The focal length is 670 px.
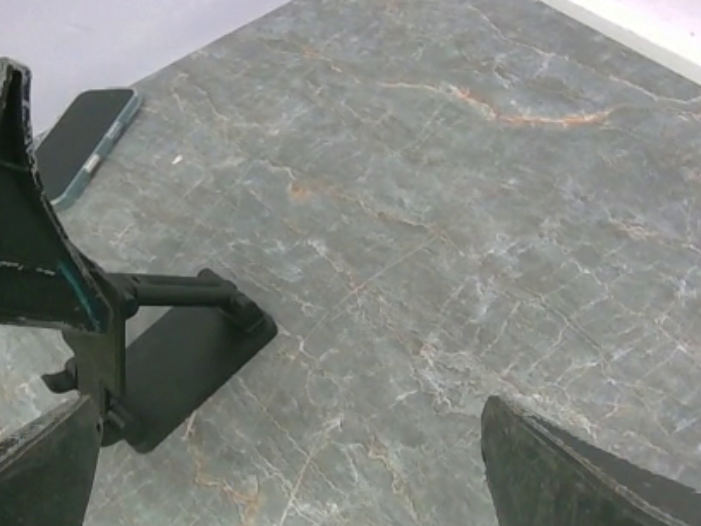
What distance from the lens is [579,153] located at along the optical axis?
0.463 m

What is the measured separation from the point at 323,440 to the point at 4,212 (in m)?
0.197

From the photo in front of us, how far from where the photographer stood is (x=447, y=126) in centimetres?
51.0

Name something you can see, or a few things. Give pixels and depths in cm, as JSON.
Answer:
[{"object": "veined grey table", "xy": [526, 219], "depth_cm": 43.5}]

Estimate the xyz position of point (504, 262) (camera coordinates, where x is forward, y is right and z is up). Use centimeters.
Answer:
(41.6, 9.2, 0.0)

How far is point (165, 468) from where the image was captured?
14.46 inches

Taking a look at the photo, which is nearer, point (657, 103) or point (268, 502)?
point (268, 502)

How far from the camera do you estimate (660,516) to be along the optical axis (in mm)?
84

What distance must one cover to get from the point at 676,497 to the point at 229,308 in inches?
13.05

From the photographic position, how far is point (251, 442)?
368 mm

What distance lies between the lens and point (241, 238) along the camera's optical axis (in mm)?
479

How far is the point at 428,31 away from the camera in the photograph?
1.958 ft

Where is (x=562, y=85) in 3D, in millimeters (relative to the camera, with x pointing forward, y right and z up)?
(512, 153, 128)

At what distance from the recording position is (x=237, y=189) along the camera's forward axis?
0.514m

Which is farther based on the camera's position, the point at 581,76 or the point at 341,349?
the point at 581,76

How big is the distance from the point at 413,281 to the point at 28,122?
0.239 m

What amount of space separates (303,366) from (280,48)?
353 mm
